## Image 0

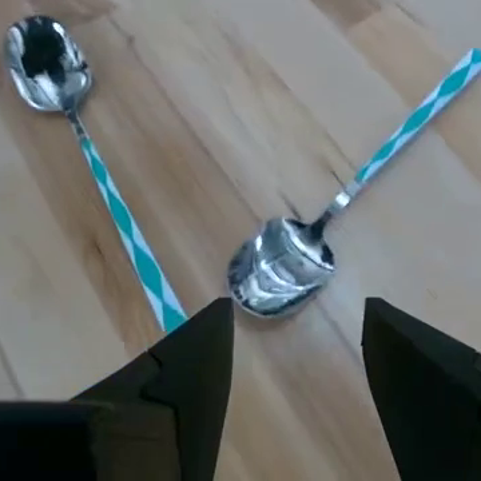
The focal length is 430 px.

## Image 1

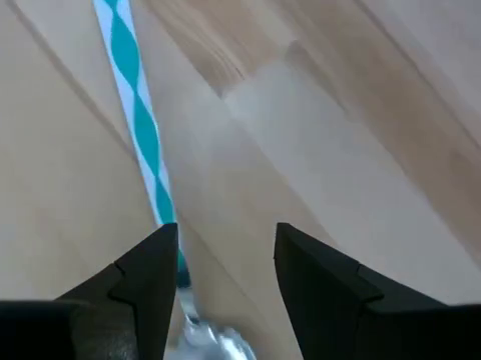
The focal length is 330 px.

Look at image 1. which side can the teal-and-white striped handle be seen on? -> Left
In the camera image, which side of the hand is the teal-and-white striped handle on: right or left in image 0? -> Right
